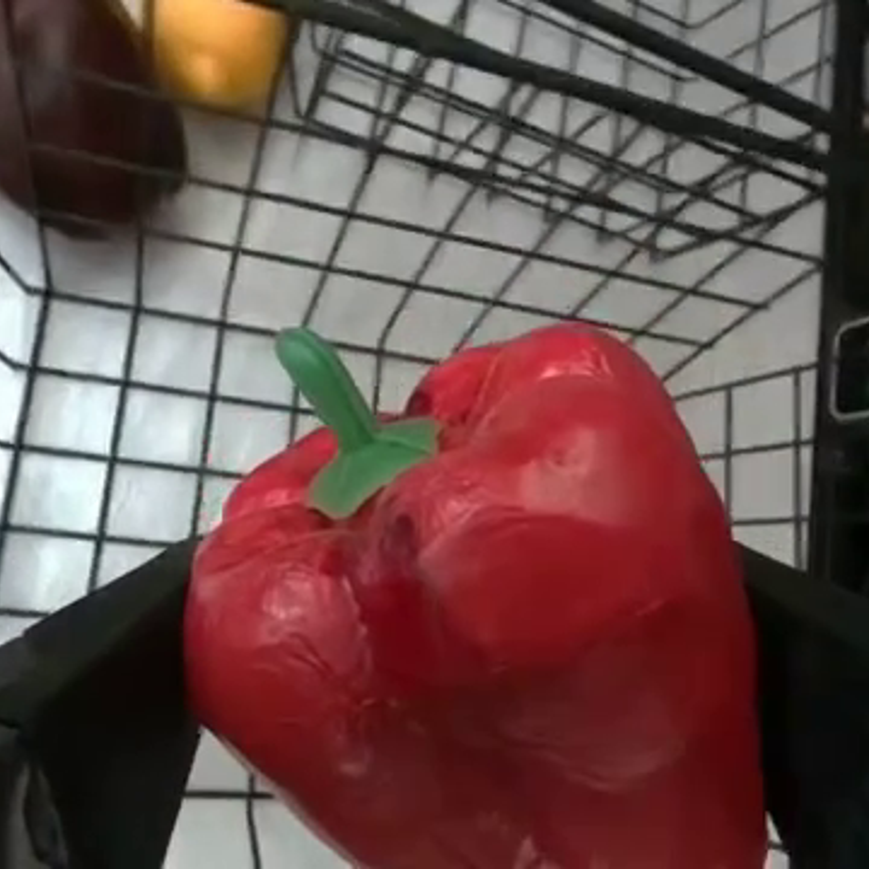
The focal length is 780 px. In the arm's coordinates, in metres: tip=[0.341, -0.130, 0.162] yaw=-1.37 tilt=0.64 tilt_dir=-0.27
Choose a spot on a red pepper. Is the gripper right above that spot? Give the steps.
Red pepper: at (476, 602)
Where the gripper would land: (456, 578)
Gap right in the image ≈ -0.015 m (measured parallel to the ground, though from here the point appears right of the landing spot)
Gap up in the image ≈ -0.004 m
Image right, in the arm's axes = (cos(yaw), sin(yaw)) = (cos(-1.37), sin(-1.37)) = (0.199, -0.980)
Image up, in the arm's axes = (-sin(yaw), cos(yaw)) = (0.980, 0.199)
Move = gap right · image right + gap up · image up = -0.015 · (0.199, -0.980) + (-0.004) · (0.980, 0.199) = (-0.007, 0.014) m
Target = tip + move = (0.341, -0.130) + (-0.007, 0.014) = (0.334, -0.116) m
Length of the move = √((-0.007)² + 0.014²) = 0.016 m
Lined up (within 0.02 m)? 0.016 < 0.02, so yes
